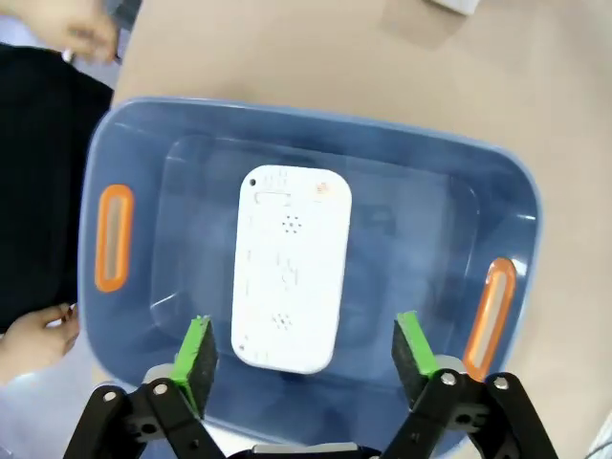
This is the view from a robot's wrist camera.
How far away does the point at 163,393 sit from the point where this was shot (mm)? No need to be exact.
93
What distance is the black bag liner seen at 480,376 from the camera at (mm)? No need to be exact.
Black bag liner not found
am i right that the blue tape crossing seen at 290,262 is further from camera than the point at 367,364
Not visible
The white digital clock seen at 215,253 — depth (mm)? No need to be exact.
No white digital clock in view
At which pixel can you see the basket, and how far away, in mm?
125,142, 220 mm
